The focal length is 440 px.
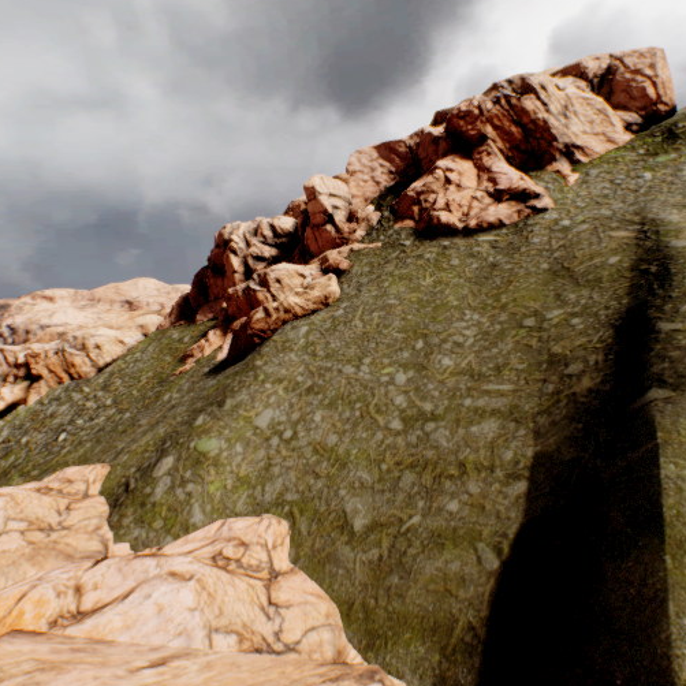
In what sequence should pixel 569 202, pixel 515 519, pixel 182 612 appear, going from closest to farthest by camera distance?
pixel 182 612 < pixel 515 519 < pixel 569 202

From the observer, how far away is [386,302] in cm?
3465

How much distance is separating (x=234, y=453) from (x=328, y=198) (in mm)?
33729

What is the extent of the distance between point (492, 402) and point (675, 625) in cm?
1379

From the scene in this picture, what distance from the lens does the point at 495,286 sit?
1242 inches

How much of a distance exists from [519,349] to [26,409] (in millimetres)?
58231

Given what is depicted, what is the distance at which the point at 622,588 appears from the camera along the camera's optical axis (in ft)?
32.8

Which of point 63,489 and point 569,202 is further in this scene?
point 569,202

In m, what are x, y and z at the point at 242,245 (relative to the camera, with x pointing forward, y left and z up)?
(57.65, 13.17, 13.14)

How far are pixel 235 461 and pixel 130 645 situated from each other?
44.6 feet

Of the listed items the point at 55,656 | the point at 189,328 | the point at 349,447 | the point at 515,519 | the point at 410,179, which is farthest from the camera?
the point at 189,328

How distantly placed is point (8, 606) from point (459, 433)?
18091 millimetres

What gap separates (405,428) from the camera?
2377 cm

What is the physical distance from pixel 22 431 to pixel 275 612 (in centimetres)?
4861

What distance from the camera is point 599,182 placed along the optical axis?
3814 cm

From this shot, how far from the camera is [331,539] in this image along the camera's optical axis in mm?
20092

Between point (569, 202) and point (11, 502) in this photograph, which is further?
point (569, 202)

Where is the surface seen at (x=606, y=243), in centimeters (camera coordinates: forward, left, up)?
(2872, -1811, 687)

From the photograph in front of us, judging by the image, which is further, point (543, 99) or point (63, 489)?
point (543, 99)

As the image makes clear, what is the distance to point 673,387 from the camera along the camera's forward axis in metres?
14.0

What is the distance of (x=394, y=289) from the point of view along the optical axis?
118 ft

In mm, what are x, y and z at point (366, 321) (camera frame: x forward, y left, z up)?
(33357, -1898, 1745)

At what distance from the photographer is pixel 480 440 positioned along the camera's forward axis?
807 inches
